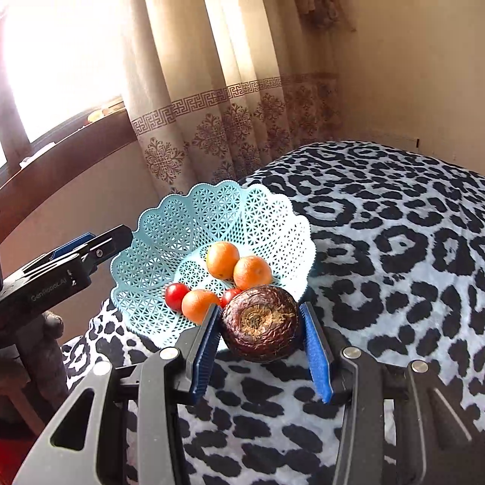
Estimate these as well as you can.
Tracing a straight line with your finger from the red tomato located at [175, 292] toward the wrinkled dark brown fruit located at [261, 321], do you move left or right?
Right.
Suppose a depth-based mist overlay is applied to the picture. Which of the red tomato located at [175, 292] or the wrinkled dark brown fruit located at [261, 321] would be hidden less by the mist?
The wrinkled dark brown fruit.
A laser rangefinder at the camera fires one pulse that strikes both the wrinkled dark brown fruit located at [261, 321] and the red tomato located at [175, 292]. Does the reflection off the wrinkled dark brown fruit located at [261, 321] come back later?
No.
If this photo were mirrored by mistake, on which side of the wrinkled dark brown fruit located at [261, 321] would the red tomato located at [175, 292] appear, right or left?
Right.
